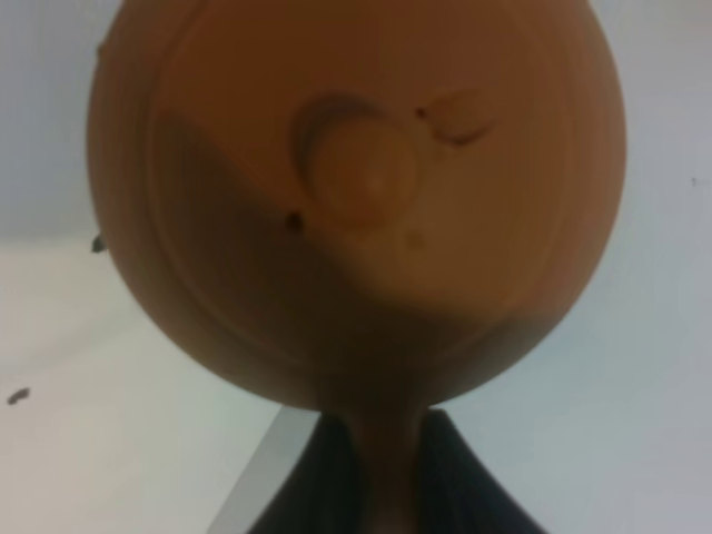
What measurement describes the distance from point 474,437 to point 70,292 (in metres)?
0.24

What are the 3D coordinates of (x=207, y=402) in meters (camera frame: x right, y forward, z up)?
(-0.082, 0.370, -0.073)

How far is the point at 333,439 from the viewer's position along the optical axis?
0.337ft

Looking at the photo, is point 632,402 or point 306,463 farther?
point 632,402

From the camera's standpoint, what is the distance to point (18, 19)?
0.535ft

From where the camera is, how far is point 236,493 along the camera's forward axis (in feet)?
1.61

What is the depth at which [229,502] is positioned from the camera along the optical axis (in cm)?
49.6

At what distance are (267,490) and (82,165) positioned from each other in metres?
0.35

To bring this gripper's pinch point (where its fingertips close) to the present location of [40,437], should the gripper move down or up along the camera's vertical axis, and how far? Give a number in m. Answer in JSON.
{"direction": "down", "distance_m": 0.039}

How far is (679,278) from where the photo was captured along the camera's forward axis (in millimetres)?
353

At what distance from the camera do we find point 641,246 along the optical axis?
343 millimetres

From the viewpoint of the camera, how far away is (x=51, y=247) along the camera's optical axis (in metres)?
0.22

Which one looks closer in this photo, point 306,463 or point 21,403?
point 306,463

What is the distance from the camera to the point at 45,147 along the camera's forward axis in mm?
192

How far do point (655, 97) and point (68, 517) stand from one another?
13.59 inches

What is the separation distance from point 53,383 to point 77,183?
9.4 centimetres

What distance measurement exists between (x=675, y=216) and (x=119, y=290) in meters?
0.26

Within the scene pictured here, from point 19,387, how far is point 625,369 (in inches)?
11.82

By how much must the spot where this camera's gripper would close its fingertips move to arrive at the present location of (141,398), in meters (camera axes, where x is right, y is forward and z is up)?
(-0.103, 0.198, -0.031)

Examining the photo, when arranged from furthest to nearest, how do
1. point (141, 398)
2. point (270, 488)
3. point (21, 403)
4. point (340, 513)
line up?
point (270, 488), point (141, 398), point (21, 403), point (340, 513)

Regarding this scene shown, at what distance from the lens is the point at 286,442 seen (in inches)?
18.73

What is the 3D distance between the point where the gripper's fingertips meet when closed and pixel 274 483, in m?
0.40

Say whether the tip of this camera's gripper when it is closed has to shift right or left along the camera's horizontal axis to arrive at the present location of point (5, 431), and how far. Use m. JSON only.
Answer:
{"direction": "left", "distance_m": 0.136}

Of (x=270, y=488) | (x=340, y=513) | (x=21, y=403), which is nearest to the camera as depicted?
(x=340, y=513)

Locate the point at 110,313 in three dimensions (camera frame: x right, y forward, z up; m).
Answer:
(-0.094, 0.260, -0.017)

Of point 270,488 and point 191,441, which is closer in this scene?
point 191,441

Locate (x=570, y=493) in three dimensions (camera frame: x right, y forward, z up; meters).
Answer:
(0.130, 0.421, -0.138)
